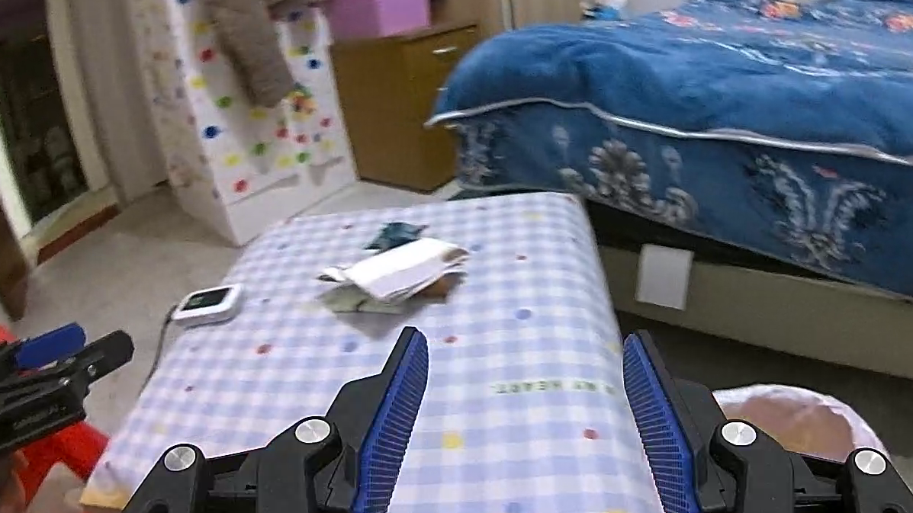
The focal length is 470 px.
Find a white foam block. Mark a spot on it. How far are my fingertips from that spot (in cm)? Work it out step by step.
Where the fingertips would meet: at (529, 355), depth ≈ 12.9 cm
White foam block: at (661, 266), depth ≈ 72.7 cm
Forward = object depth − fingertip depth = 72.7 − 12.9 = 59.8 cm
Right of the fingertips ≈ 21.5 cm
Down from the fingertips ≈ 2.8 cm
Straight-line distance = √(forward² + right² + down²) = √(59.8² + 21.5² + 2.8²) = 63.6 cm
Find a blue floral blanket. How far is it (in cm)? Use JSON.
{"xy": [864, 139], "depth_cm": 45.5}
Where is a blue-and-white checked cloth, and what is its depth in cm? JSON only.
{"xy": [525, 459], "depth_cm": 28.6}
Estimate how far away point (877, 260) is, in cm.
50.7
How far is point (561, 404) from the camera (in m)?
0.33
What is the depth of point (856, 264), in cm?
52.8
